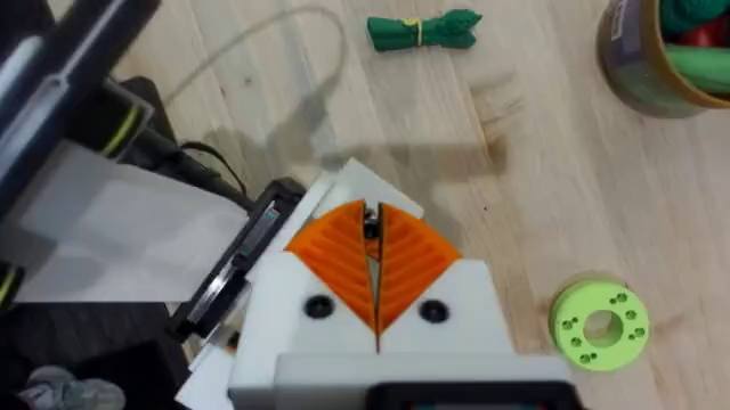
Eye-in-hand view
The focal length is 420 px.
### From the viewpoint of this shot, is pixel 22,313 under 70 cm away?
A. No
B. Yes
A.

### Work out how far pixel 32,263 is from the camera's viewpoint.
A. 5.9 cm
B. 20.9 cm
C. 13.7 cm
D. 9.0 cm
C.

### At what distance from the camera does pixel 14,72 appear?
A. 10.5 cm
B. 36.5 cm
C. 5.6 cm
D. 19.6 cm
A.

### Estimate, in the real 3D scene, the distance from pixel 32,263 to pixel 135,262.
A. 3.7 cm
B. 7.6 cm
A.

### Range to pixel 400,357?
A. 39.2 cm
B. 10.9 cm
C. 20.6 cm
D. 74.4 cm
B.

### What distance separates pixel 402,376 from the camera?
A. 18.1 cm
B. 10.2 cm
B.

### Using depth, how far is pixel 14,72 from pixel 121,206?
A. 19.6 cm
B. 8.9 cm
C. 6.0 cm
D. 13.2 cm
C.

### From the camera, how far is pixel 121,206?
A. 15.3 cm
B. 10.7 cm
A.

